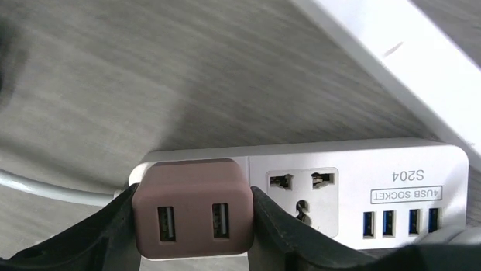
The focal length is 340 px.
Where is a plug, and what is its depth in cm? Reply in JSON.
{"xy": [191, 202], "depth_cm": 11.2}
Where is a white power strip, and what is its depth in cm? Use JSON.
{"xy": [376, 190], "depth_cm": 16.0}
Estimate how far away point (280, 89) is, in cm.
17.9
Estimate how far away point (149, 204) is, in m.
0.112
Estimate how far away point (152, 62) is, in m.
0.177
